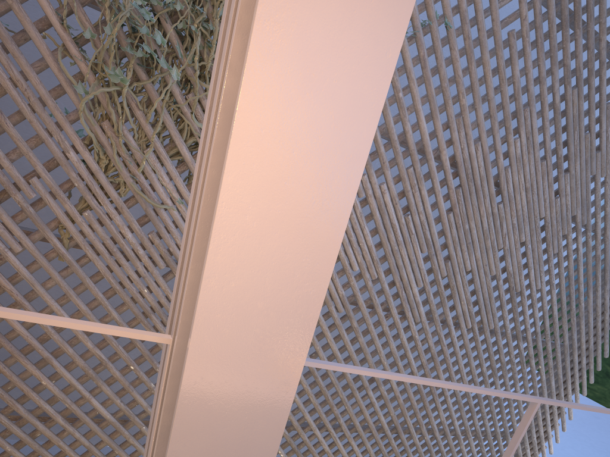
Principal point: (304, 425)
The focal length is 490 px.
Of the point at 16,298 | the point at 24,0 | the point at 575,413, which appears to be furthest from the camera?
the point at 575,413

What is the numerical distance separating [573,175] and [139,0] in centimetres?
242

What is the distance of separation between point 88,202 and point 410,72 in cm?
144

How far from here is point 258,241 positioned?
54cm

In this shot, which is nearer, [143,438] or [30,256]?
[30,256]

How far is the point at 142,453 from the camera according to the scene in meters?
2.41

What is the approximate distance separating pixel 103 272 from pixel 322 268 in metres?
1.64

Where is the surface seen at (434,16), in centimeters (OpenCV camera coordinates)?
(53, -168, 201)

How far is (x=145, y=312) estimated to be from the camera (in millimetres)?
2081

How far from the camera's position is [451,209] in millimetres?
2542

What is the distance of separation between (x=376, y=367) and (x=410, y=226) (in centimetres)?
80

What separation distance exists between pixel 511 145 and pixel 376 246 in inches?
33.5

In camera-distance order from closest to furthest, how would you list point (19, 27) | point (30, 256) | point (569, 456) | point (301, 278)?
1. point (301, 278)
2. point (19, 27)
3. point (30, 256)
4. point (569, 456)

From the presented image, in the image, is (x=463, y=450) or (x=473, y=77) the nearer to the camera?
(x=473, y=77)

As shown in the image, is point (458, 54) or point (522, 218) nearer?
point (458, 54)

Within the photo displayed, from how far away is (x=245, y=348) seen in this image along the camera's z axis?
23.3 inches

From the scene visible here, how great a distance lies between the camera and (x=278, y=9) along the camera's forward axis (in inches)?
17.4

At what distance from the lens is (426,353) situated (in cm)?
302

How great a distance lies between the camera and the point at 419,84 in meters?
2.18

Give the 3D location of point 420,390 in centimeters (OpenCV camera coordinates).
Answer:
(72, -22, 308)

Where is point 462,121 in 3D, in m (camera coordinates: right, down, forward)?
(0.74, -1.43, 2.31)

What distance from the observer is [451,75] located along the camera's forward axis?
3394 millimetres

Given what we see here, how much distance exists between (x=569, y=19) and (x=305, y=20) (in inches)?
106
